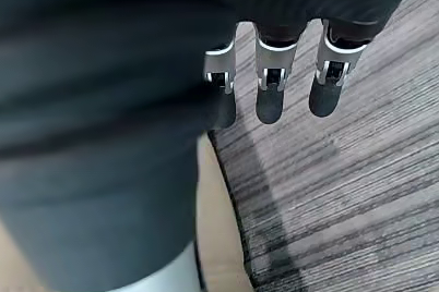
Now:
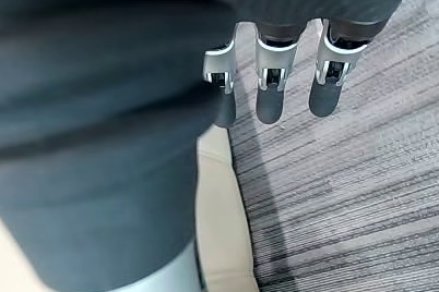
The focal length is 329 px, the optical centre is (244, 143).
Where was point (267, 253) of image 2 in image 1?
[260, 243]
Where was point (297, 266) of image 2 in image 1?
[302, 254]
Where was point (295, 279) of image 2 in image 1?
[300, 271]
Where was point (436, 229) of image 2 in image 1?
out of view
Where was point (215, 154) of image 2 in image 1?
hidden
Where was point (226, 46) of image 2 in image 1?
on the gripper
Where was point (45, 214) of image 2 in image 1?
on the gripper
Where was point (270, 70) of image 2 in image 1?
on the gripper
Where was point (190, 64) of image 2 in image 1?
on the gripper
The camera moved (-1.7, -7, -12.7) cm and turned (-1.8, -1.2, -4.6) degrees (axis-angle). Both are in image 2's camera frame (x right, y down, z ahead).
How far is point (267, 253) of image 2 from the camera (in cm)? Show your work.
Same point in image 1: (260, 243)
Lens distortion: small
Corrected for the turn = (260, 243) rotated by (1.8, 1.2, 4.6) degrees = (259, 233)
Parallax in y = 233 − 253 = -20 px
Pixels from centre = 233 − 143 = 90 px
Depth = (focal length × move down − pixels from centre × move ahead) / parallax = (329 × (-7) − 90 × (-12.7)) / (-20) = (-2303 − (-1143)) / (-20) = -1160 / (-20) = 58.0 cm
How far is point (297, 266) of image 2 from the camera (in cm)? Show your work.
Same point in image 1: (302, 254)
Lens distortion: small
Corrected for the turn = (302, 254) rotated by (1.8, 1.2, 4.6) degrees = (300, 248)
Parallax in y = 248 − 266 = -18 px
Pixels from centre = 248 − 143 = 105 px
Depth = (focal length × move down − pixels from centre × move ahead) / parallax = (329 × (-7) − 105 × (-12.7)) / (-18) = (-2303 − (-1333.5)) / (-18) = -969.5 / (-18) = 53.9 cm
